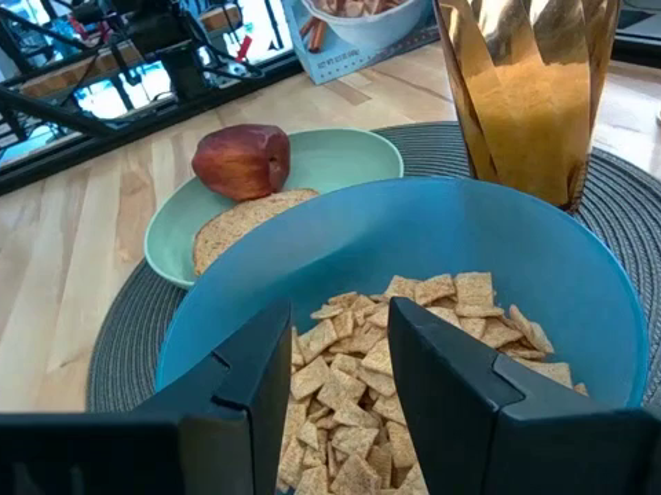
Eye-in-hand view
1. Using depth, how far is pixel 229,46 from pixel 197,381? Measure in mm. Reply in plain English.
I get 674 millimeters.
2. Let me know the depth of pixel 51,340. Measure in mm. Reply in plain English.
Estimated at 319 millimeters.
3. Find the depth of pixel 382,242. Measure in mm. Reply in plain English.
I'd say 238 millimeters.
4. Which is closer to where the photo was taken from, pixel 229,46 or pixel 603,153? Reply in plain English.
Pixel 603,153, I think.
5. How far does pixel 197,381 lie from the point of view of this shot? Measure in mm. Reply in plain English.
Looks like 65 millimeters.
